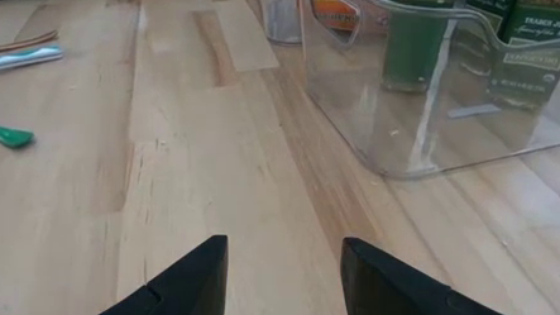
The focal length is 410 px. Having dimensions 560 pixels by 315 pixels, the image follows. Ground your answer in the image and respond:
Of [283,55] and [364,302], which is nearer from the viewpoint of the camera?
[364,302]

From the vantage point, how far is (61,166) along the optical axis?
0.885ft

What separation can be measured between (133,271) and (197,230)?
1.59 inches

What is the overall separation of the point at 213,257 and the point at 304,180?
0.17 meters

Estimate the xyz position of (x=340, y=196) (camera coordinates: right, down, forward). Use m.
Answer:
(0.035, 0.023, 0.246)

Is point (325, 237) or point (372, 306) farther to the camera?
point (325, 237)

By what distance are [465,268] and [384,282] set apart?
0.483ft

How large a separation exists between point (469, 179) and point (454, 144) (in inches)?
1.28

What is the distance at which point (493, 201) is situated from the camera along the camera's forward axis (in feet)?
0.80

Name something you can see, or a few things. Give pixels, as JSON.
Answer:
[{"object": "jar bin", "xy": [446, 104]}]

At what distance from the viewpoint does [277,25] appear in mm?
416

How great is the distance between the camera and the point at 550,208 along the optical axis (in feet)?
0.79

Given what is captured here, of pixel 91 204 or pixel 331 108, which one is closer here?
pixel 91 204

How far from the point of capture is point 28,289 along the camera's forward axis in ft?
0.63

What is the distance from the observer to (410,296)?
7.1 centimetres

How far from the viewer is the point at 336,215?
23.3cm

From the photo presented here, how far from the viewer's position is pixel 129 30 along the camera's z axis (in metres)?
0.46

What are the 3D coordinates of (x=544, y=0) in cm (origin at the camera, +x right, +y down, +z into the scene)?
(16.2, -9.6, 26.8)
